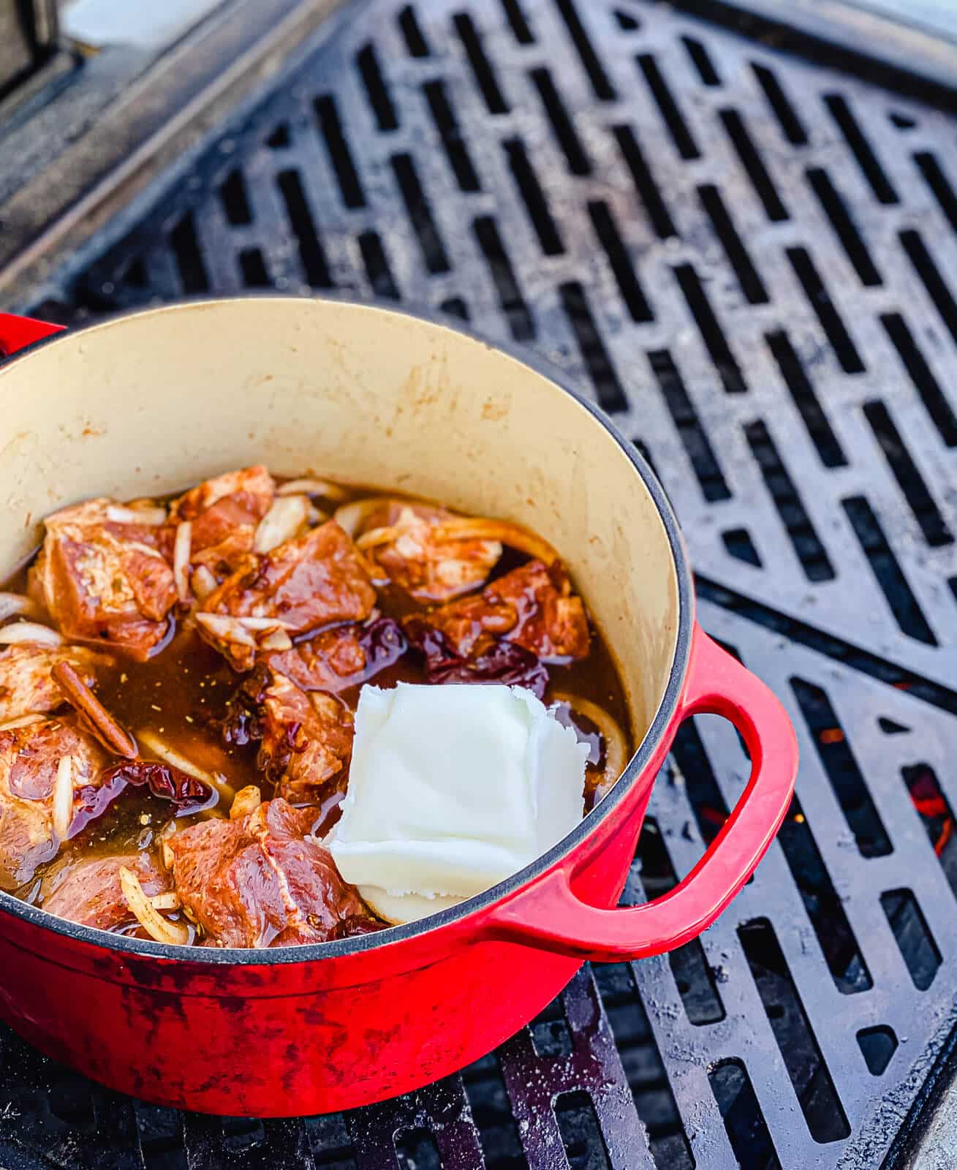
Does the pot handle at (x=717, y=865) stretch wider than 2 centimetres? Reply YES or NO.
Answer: YES
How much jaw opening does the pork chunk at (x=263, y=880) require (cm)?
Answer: roughly 4.3 centimetres
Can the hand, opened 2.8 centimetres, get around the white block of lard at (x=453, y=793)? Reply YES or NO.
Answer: NO
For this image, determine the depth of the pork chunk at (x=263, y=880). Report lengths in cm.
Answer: roughly 54.9 centimetres
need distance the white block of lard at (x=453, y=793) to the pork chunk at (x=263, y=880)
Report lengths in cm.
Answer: roughly 6.0 centimetres
